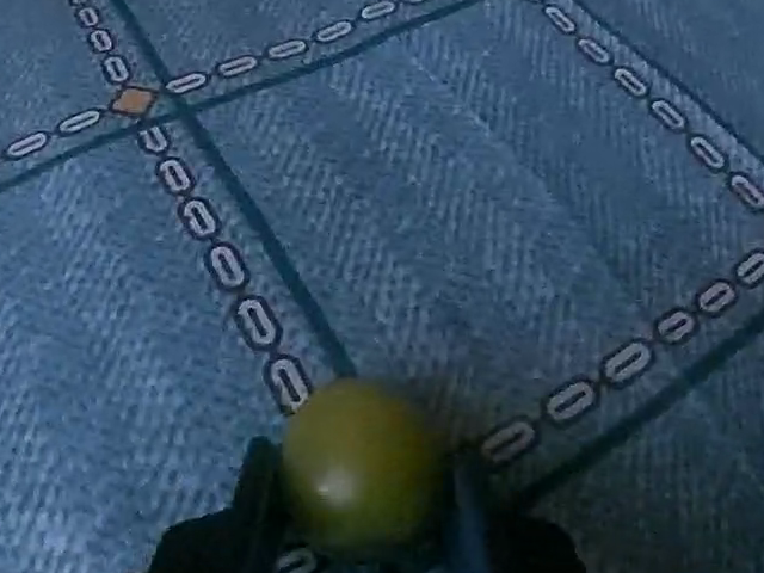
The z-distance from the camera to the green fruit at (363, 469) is 11 centimetres.
